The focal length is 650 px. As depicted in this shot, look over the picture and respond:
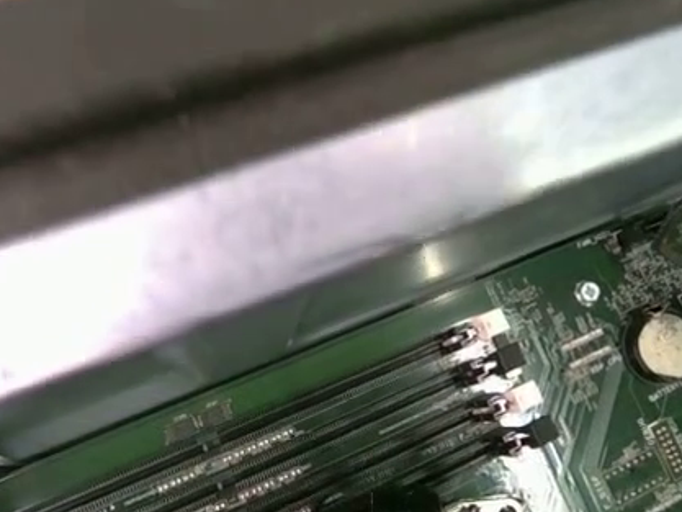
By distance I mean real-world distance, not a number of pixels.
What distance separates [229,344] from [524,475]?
96 mm

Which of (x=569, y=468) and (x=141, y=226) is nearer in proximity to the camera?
(x=141, y=226)

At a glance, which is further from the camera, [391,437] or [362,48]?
[391,437]

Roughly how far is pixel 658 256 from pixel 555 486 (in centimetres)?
8.0

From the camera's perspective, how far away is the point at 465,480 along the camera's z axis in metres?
0.17

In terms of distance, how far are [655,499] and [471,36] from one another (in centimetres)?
18.8

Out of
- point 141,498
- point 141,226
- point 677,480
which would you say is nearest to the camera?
point 141,226

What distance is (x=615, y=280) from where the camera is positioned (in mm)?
197

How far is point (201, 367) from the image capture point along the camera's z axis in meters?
0.16

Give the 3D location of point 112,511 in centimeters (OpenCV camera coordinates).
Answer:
(-5.6, 6.3, 16.1)

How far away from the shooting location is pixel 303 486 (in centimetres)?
16.8

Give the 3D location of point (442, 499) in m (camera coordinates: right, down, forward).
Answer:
(0.027, 0.066, 0.173)

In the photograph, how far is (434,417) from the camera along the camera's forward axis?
176mm

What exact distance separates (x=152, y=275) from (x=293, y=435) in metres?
0.15

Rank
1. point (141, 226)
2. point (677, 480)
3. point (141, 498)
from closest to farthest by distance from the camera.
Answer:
point (141, 226) < point (141, 498) < point (677, 480)

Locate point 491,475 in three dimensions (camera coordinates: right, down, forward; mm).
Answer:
(42, 60, 176)

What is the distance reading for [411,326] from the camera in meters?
0.18

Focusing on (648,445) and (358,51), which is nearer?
(358,51)

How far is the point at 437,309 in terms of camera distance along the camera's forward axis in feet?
0.61

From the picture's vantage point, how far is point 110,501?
0.16 meters

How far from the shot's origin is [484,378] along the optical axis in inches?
6.81

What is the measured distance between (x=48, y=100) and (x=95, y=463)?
153 mm

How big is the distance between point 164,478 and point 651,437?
0.14 meters
